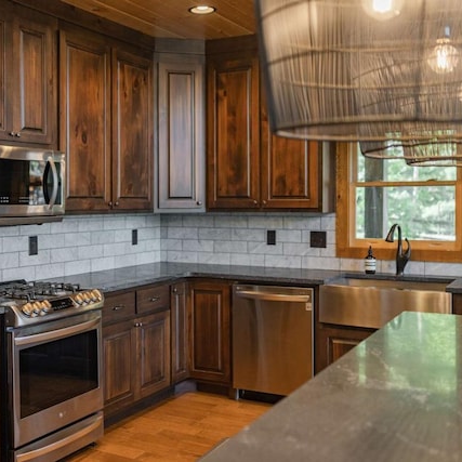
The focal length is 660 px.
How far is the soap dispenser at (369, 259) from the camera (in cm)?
450.4
